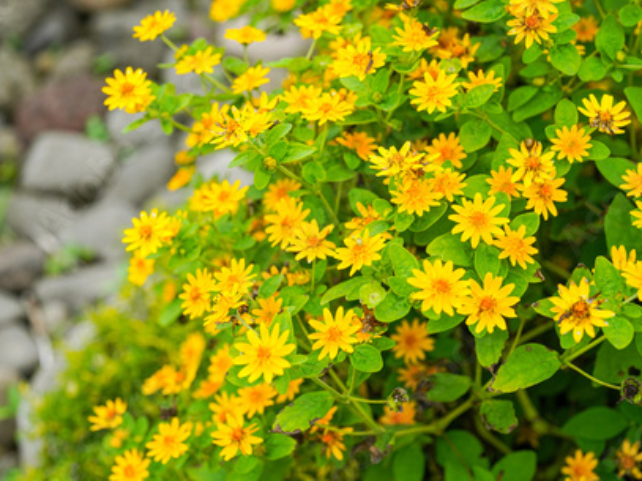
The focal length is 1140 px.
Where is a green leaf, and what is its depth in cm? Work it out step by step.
Position in the image: (526, 368)
Endpoints: (491, 387), (556, 354)
Apparent size = sqrt((556 - 491)^2 + (387 - 354)^2) = 73 px
Physical size ≈ 3.2 cm
Depth = focal length * physical size / apparent size = 1140 * 3.2 / 73 = 50.0 cm
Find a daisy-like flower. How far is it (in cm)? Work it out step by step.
Position in the image: (579, 311)
Endpoints: (557, 286), (595, 335)
Apparent size = sqrt((595 - 557)^2 + (335 - 286)^2) = 62 px
Physical size ≈ 2.6 cm
Depth = focal length * physical size / apparent size = 1140 * 2.6 / 62 = 47.8 cm
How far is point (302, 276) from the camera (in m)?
0.54
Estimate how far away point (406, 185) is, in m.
0.50
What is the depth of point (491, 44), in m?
0.57
